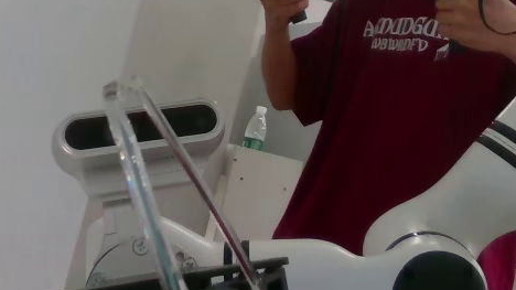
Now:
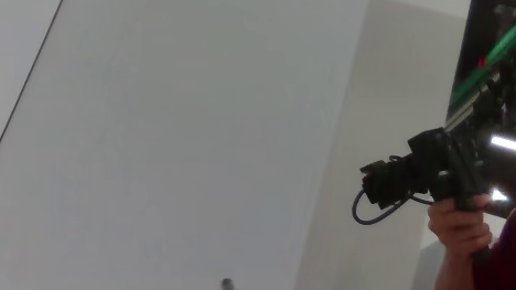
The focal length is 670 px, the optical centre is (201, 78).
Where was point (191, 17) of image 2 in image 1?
out of view
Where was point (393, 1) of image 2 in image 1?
out of view
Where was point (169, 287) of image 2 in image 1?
out of view
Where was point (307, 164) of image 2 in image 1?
out of view
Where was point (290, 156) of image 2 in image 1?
out of view
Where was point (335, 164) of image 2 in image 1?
out of view
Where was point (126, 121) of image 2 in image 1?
out of view
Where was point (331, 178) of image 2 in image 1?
out of view
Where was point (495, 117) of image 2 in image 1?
out of view
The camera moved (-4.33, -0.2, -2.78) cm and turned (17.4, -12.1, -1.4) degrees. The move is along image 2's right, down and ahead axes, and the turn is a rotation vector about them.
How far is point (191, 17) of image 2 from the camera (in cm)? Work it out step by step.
Same point in image 1: out of view, so can't triangulate
Depth ≈ 89.8 cm
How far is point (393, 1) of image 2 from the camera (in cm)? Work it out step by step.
Same point in image 1: out of view, so can't triangulate
Depth ≈ 210.4 cm
